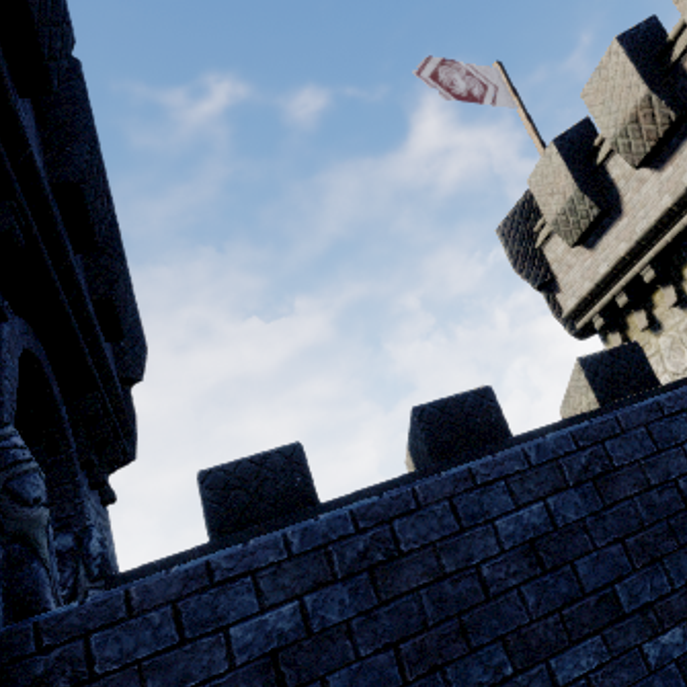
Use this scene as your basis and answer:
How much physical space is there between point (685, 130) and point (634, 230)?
85.9 inches

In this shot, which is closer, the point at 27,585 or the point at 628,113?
the point at 27,585

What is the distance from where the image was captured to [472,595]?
4.56 metres

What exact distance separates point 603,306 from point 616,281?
698mm

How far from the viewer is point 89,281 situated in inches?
376

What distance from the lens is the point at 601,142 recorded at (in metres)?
11.6

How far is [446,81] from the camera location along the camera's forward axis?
14831mm

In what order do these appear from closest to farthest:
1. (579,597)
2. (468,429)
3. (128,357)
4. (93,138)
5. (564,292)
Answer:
(579,597)
(93,138)
(468,429)
(128,357)
(564,292)

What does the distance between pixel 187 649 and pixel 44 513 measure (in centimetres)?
145

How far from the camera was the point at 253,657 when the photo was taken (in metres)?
4.27

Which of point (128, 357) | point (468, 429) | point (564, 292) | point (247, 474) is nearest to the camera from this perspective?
point (247, 474)

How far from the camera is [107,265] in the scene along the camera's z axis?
9.69 meters

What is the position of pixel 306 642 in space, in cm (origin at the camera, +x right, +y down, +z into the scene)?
(-18, 183, 433)

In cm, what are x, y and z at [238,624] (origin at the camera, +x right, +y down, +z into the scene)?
(-58, 169, 434)

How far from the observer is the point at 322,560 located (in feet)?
14.9

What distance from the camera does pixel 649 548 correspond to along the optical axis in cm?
484

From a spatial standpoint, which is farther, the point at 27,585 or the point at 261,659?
the point at 27,585

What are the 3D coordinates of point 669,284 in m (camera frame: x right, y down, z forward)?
(6.07, -1.11, 11.24)

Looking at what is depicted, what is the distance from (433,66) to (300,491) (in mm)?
10664

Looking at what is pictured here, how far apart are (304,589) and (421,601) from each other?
78 centimetres

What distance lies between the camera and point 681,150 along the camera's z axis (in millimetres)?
9767

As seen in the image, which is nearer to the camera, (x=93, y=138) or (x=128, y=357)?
(x=93, y=138)

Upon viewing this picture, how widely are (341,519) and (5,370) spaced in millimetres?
2765
